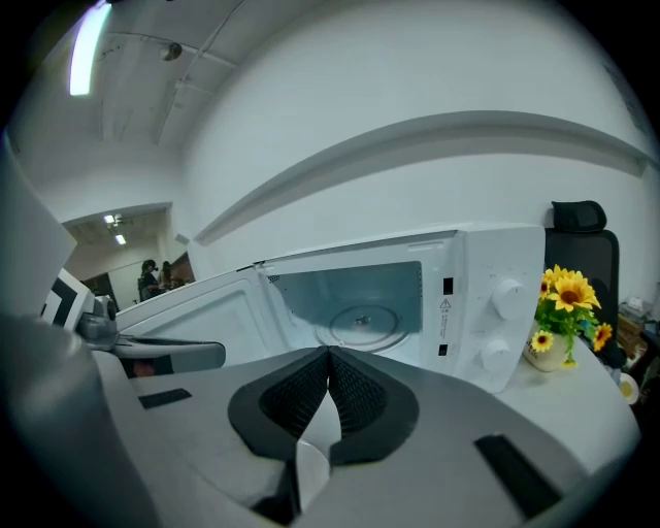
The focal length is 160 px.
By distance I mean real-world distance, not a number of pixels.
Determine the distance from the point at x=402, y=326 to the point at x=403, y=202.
69.3 cm.
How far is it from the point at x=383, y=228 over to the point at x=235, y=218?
143.7 cm.
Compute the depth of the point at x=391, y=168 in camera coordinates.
73.7 cm.
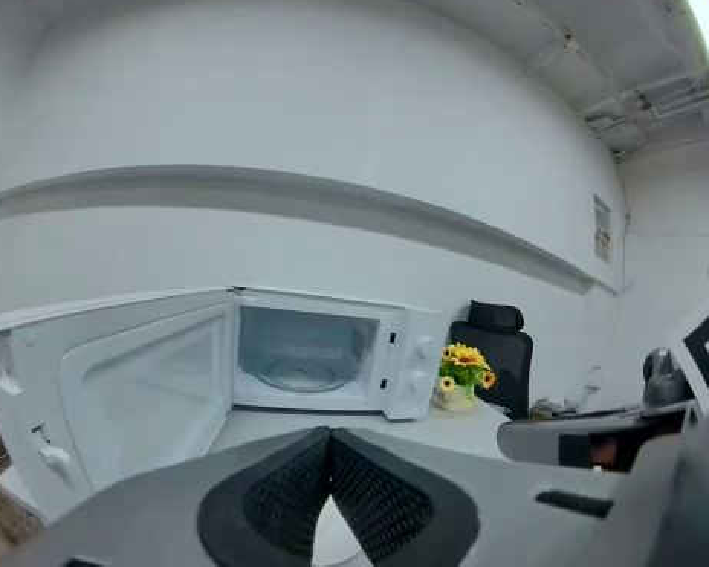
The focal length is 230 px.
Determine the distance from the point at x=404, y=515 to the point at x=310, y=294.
39.0 cm.
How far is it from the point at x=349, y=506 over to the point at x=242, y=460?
5.3 cm.
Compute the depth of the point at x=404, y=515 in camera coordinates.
5.2 cm.
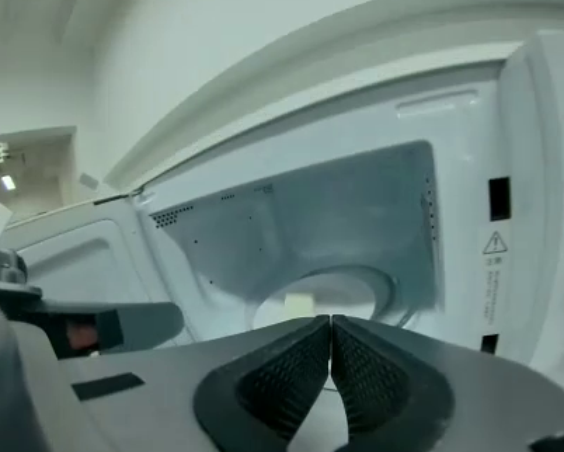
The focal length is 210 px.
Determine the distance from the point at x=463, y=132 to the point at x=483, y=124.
1.1 cm.
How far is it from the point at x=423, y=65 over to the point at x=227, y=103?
116.1 cm.
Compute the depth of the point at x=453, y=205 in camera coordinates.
8.4 cm.
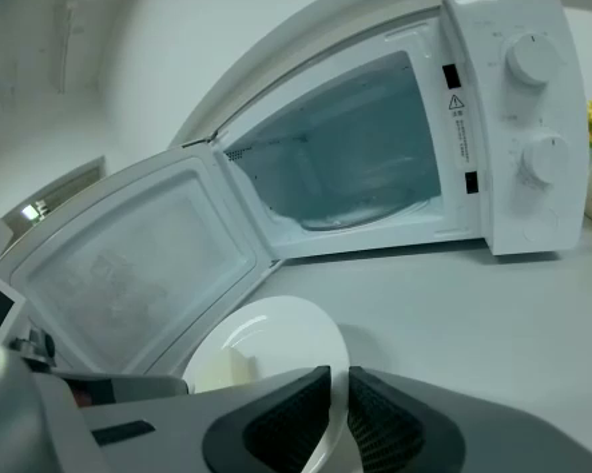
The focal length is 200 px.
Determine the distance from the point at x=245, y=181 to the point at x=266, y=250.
12.4 cm.
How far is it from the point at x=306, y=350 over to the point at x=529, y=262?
23.8 cm.
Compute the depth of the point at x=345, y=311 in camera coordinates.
20.3 cm.
